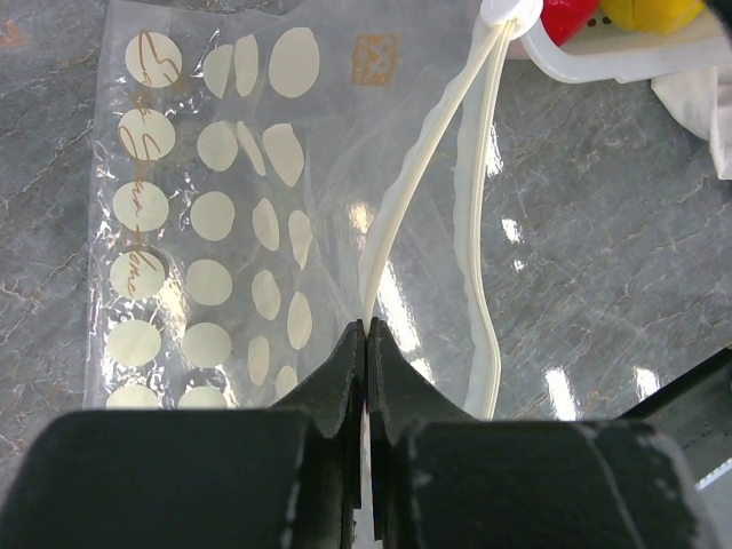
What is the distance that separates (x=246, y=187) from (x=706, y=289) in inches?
17.88

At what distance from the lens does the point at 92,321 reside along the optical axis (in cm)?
27.0

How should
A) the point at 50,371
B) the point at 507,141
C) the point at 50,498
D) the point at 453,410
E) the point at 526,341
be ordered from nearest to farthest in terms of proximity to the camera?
the point at 50,498 → the point at 453,410 → the point at 50,371 → the point at 507,141 → the point at 526,341

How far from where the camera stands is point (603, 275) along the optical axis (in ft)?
1.31

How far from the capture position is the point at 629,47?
255mm

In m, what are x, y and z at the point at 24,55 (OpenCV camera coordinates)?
(-0.187, -0.119, 0.239)

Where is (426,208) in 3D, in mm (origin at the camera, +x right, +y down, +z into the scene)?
(39, -49, 329)

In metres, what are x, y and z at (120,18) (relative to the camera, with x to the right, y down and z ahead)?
(-0.142, -0.146, 0.250)

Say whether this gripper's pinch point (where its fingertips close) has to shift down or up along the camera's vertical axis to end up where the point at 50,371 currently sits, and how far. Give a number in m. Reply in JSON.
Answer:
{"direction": "down", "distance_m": 0.038}

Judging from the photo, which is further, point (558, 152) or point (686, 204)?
point (686, 204)

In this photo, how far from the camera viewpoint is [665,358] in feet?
1.46

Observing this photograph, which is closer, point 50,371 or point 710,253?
point 50,371

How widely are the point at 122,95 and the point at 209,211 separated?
0.08m

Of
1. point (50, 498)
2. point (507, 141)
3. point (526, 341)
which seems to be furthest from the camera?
point (526, 341)

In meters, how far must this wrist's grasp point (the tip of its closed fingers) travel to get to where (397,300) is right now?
0.19

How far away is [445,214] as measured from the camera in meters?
0.33

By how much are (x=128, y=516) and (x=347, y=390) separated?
2.46 inches

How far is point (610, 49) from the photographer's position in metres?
0.25

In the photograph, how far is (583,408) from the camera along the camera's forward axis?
1.368ft

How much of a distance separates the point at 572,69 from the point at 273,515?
261 millimetres

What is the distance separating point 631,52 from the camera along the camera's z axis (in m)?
0.24

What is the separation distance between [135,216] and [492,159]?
251mm

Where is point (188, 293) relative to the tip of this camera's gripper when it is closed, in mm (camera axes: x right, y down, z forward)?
(-114, -8, 131)

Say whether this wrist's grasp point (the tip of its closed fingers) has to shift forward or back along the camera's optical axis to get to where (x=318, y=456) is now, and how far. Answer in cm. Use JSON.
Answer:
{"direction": "back", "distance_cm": 10.7}

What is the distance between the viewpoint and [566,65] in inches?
9.05

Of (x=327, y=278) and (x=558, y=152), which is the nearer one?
(x=327, y=278)

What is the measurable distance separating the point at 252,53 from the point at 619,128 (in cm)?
30.4
